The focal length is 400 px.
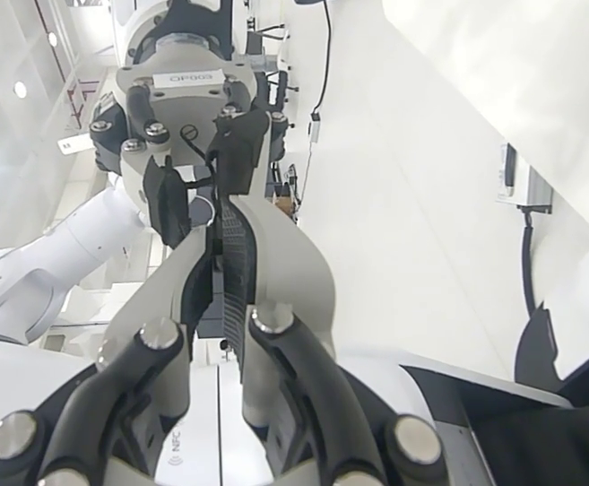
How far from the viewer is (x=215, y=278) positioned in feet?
0.383

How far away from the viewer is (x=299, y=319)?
0.090m

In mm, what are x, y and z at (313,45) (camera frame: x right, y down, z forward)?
(144, -1835, 3684)

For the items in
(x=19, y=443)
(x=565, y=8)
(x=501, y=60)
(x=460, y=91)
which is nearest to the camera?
(x=19, y=443)

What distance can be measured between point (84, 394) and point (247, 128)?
0.127m

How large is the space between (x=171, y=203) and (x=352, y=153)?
9.478 ft

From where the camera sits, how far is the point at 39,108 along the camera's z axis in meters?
5.892

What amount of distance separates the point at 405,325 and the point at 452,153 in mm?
925

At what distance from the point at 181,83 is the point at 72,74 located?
823.6 cm

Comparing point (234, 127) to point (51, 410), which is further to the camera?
point (234, 127)

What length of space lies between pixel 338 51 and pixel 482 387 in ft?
9.673

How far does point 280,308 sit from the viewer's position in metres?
0.091

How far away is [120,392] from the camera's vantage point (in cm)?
7.0

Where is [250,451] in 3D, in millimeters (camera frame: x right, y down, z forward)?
(-43, 185, 366)

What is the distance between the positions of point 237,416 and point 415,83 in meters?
1.943

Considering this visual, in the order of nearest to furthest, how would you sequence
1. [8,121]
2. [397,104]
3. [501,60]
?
[501,60]
[397,104]
[8,121]

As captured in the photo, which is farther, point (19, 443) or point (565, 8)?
point (565, 8)

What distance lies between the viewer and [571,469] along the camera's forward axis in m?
0.628

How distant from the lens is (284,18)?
4631 millimetres

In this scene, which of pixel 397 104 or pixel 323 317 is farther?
pixel 397 104

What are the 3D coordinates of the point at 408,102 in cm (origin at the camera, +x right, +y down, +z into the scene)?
(53.2, -69.6, 206.5)

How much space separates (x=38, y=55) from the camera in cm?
586.7

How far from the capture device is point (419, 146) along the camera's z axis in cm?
198.4
